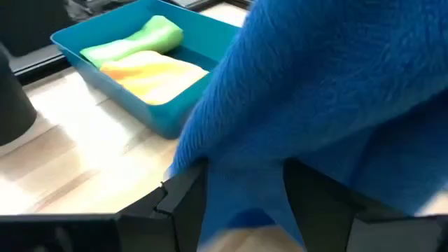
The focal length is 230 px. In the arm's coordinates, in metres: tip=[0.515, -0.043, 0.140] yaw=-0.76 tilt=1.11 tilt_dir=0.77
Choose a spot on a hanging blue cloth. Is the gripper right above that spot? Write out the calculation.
Hanging blue cloth: at (336, 92)
Where the gripper would land: (246, 167)
Gap right in the picture ~ 0.023 m
Gap up in the picture ~ -0.001 m
Picture right, in the arm's axes = (cos(yaw), sin(yaw)) = (cos(-0.76), sin(-0.76)) = (0.725, -0.689)
Picture up, in the arm's axes = (-sin(yaw), cos(yaw)) = (0.689, 0.725)
Move = gap right * picture right + gap up * picture up = 0.023 * (0.725, -0.689) + (-0.001) * (0.689, 0.725) = (0.016, -0.017) m
Goal = tip + move = (0.515, -0.043) + (0.016, -0.017) = (0.531, -0.060) m
Length of the move = sqrt(0.016**2 + (-0.017)**2) = 0.023 m
Lined up (within 0.02 m)? 0.023 >= 0.02, so no
